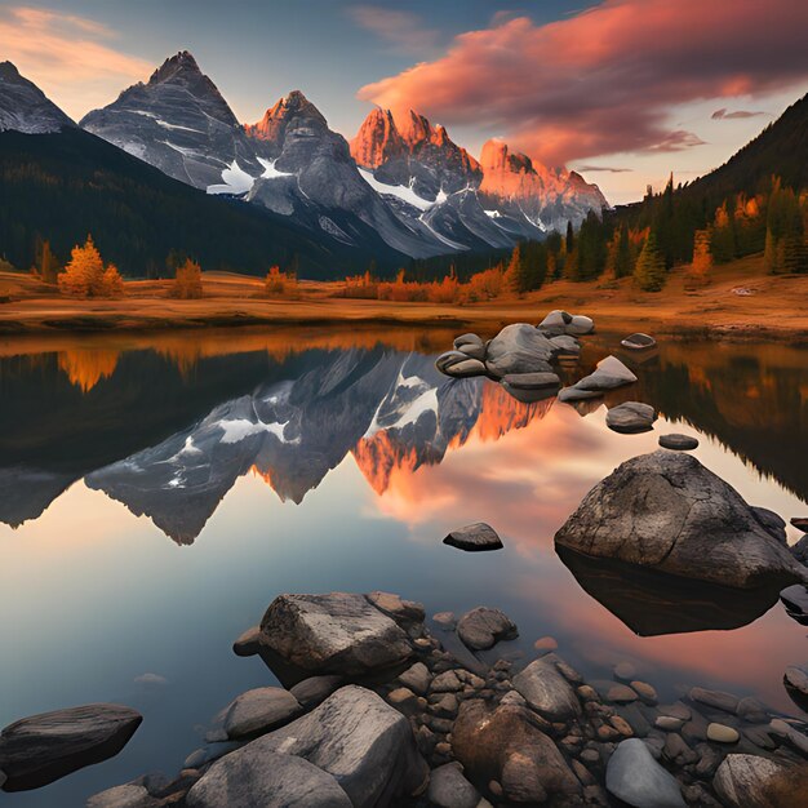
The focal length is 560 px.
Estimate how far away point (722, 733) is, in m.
5.32
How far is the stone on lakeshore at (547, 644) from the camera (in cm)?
703.5
